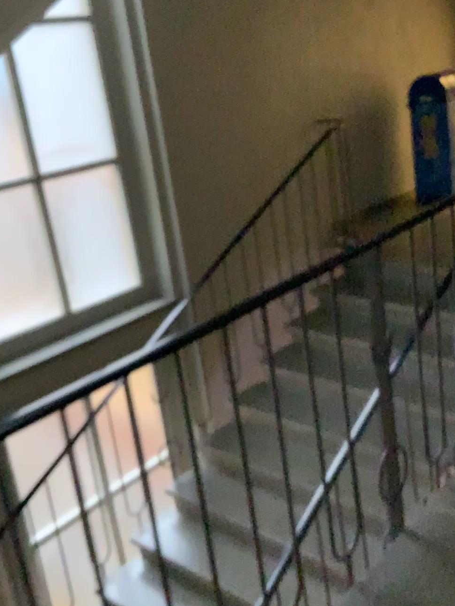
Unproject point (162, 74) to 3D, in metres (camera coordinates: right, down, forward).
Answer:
(-0.42, -1.48, 4.90)

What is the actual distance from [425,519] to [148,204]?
10.2 ft

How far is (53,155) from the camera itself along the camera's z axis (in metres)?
4.49

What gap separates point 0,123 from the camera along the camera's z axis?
419 cm

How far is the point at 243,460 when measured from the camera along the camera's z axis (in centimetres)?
333

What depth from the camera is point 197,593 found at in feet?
13.4

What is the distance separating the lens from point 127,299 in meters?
4.98

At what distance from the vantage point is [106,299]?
4.87m

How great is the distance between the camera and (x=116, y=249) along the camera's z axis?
496cm

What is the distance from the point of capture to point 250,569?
4.03m

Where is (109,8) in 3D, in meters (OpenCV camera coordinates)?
(-0.71, -1.77, 4.54)

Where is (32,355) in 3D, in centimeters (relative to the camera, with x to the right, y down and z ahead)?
(-113, 30, 437)

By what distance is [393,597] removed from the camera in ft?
6.68
